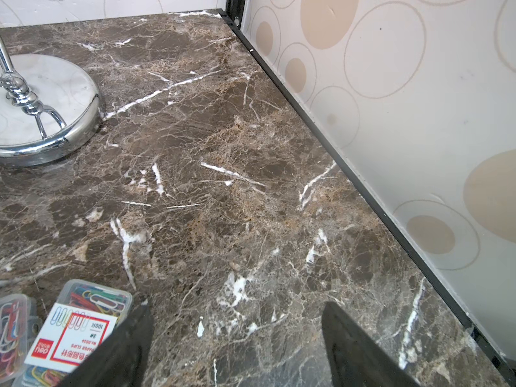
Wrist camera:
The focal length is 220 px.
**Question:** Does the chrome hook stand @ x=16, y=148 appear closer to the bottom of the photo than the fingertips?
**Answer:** No.

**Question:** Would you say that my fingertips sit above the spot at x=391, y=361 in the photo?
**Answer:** Yes.

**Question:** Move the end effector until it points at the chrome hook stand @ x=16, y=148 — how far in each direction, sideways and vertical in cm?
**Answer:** Left: 22.2 centimetres and up: 2.8 centimetres.

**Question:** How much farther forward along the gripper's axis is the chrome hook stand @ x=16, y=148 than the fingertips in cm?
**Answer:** Roughly 14.5 centimetres.

